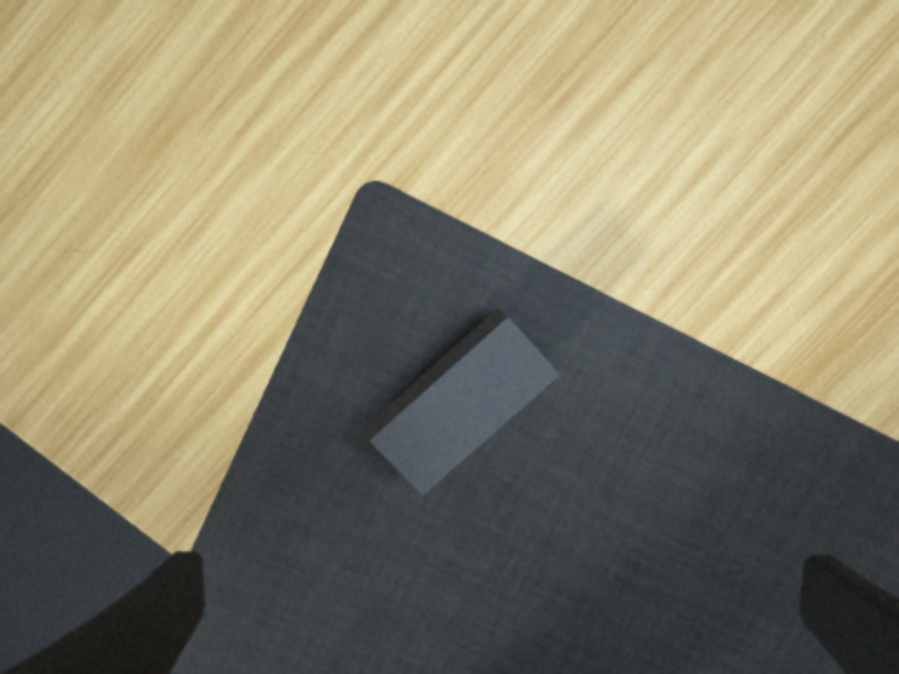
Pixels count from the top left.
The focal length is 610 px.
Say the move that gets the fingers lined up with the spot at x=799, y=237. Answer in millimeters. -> The planar move that aligns the end effector with the spot at x=799, y=237 is 163 millimeters to the right and 62 millimeters up.
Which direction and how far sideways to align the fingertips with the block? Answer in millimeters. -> Relative to the jaws, the side-to-side position of the block is 4 millimeters to the left.
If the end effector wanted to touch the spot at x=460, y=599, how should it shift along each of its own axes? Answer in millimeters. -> The move that takes the tool tip to the spot at x=460, y=599, in its own frame, is 3 millimeters to the left, 124 millimeters down and 194 millimeters forward.
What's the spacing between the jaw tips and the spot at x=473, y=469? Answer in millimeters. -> The straight-line distance between the gripper tips and the spot at x=473, y=469 is 202 millimeters.
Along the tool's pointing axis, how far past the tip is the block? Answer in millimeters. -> Along the tool axis, the block sits beyond the tool tip by 160 millimeters.
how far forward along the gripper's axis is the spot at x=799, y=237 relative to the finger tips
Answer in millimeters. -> The approach depth from the fingertips to the spot at x=799, y=237 is about 205 millimeters.
